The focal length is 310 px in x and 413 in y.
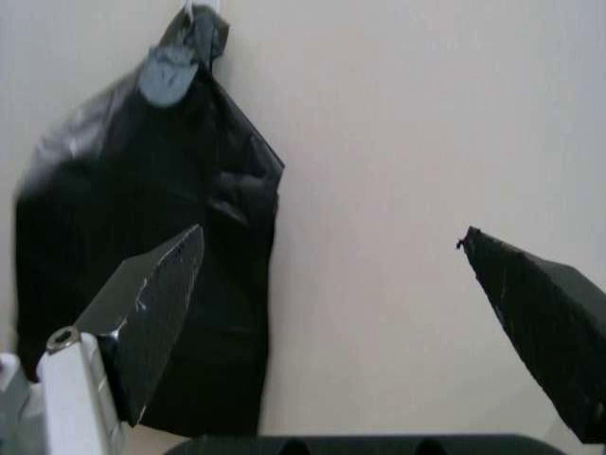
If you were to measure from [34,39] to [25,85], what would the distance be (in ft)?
0.159

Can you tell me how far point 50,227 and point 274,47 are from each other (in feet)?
1.022

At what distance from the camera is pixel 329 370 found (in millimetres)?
437

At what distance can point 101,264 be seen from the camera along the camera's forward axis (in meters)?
0.377

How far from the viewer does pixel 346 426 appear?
1.466ft

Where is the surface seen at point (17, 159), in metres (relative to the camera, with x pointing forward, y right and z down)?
(0.431, -0.393, -0.072)

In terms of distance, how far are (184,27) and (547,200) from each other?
473mm

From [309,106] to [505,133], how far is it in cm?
24.5

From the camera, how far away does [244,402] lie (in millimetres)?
374

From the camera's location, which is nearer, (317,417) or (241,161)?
(241,161)

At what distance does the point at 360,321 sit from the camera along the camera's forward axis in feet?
1.390

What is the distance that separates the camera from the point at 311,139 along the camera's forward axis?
0.397 metres

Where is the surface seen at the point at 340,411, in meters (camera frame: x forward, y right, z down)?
(0.444, 0.062, 0.198)

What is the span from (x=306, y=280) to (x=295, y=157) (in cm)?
12.4

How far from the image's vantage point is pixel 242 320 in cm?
35.9

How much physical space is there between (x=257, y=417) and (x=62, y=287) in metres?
0.266

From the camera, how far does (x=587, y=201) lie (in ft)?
1.246

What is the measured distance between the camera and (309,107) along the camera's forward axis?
393mm

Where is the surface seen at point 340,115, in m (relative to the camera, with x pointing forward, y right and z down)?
(0.391, 0.054, -0.108)
